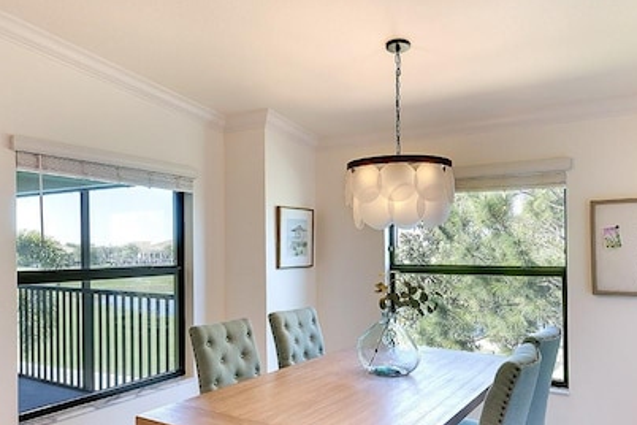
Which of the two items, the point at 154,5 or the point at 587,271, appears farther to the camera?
the point at 587,271

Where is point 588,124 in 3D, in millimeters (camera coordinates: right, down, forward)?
(1718, -553, 3413)

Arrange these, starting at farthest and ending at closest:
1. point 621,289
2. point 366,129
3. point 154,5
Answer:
point 366,129 > point 621,289 > point 154,5

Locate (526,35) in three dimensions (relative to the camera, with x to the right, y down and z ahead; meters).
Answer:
(0.96, -0.81, 2.50)

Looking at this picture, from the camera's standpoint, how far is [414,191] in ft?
7.56

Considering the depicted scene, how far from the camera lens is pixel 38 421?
259 centimetres

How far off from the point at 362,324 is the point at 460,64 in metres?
2.16

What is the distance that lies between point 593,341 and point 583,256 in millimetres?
543

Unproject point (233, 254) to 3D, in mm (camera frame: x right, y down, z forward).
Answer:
(-633, 317, 3845)

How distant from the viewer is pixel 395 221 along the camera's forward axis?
238 centimetres

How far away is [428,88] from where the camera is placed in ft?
10.6

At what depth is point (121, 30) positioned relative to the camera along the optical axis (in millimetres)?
2505

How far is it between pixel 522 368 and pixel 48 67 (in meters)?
2.62

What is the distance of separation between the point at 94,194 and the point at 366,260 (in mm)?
2097

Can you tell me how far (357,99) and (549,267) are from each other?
67.1 inches

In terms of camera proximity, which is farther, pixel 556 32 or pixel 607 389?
pixel 607 389

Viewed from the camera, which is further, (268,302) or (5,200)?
(268,302)

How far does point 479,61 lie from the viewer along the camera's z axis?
2809 mm

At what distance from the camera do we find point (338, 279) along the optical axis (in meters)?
4.28

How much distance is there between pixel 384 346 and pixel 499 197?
172 centimetres

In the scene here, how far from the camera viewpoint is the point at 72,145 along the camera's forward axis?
2.80 meters

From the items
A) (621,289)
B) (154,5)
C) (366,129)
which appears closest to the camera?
(154,5)

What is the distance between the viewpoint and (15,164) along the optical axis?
8.26 ft
